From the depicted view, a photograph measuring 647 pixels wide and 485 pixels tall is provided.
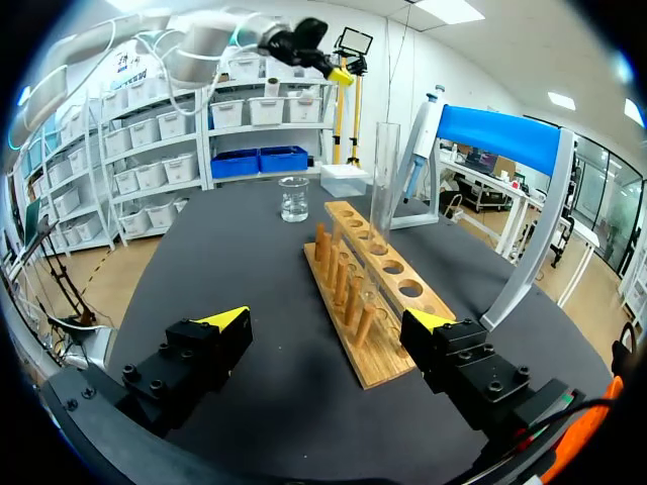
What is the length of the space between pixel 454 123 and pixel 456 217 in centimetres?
211.6

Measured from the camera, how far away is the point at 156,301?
225mm

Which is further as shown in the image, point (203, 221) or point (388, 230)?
point (203, 221)

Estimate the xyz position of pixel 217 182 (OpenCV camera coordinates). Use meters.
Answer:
(-0.963, -0.469, 1.656)

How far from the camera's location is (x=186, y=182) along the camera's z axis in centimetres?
153.4

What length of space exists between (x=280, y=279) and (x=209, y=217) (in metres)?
0.297

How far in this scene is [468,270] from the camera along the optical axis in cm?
31.3

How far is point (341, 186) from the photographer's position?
22.65 inches

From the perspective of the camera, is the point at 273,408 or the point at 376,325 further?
the point at 376,325

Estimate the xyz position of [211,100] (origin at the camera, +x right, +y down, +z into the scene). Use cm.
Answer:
(-106.7, -124.5, 145.7)

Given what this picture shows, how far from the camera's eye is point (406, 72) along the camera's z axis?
2042mm

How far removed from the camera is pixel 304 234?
0.406 meters

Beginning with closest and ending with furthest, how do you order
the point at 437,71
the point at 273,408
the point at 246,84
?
the point at 273,408
the point at 246,84
the point at 437,71

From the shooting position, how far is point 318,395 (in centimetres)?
15.4

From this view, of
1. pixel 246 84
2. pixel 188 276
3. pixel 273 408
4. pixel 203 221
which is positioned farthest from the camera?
pixel 246 84

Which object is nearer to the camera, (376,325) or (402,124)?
(376,325)

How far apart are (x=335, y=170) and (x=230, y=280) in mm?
434

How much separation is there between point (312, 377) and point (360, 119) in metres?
2.580

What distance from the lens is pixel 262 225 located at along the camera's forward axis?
43.3 centimetres

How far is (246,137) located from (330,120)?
0.914m

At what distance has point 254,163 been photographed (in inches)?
64.07

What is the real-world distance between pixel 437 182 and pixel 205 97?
1.790 m

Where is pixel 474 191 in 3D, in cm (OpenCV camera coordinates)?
(218.3, -65.9, 257.9)
